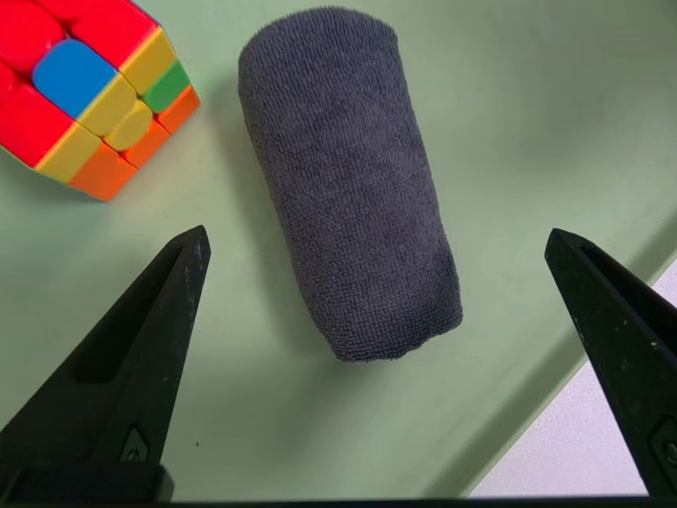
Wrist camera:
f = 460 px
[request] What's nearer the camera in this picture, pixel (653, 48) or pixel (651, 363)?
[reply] That's pixel (651, 363).
